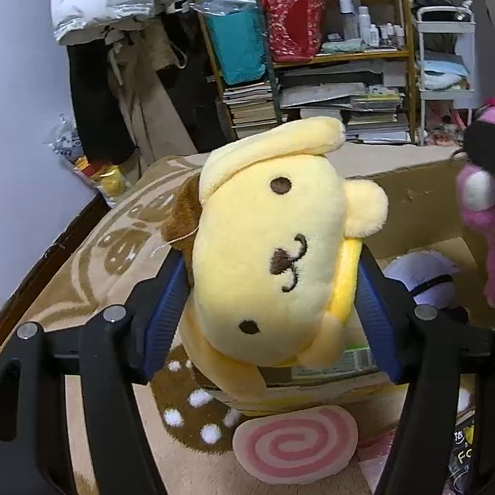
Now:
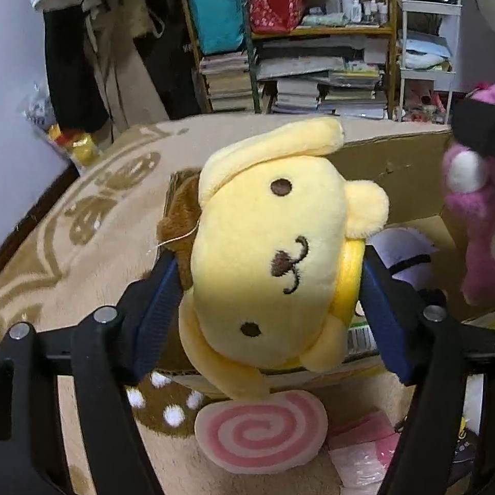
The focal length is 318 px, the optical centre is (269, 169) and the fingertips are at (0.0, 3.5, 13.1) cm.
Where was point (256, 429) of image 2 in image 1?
[291, 442]
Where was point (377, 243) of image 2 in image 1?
[401, 265]
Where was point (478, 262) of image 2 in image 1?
out of view
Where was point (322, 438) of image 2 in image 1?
[352, 450]
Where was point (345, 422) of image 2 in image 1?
[373, 435]
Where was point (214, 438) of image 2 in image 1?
[252, 452]
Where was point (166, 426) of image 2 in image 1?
[203, 443]
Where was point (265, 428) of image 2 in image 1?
[299, 441]
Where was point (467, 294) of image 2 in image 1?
[489, 299]
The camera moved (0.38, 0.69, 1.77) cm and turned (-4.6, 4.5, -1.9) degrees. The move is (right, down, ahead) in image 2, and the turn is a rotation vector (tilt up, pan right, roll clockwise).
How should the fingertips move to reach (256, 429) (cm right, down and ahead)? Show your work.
Match in image 1: (291, 442)
Lens distortion: too large to triangulate
Estimated depth ≈ 13.5 cm
Right of the camera ≈ -0.7 cm
Down from the camera ≈ 14.8 cm
Offset = (right, down, depth) − fingertips = (-0.7, 14.8, 13.5) − (0.0, 3.5, 13.1) = (-0.7, 11.3, 0.4) cm
Between the fingers? no
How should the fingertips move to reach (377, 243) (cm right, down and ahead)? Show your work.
Match in image 1: (401, 265)
Lens distortion: too large to triangulate
Estimated depth ≈ 23.1 cm
Right of the camera ≈ 8.4 cm
Down from the camera ≈ 5.7 cm
Offset = (right, down, depth) − fingertips = (8.4, 5.7, 23.1) − (0.0, 3.5, 13.1) = (8.4, 2.2, 10.0) cm
Between the fingers? no
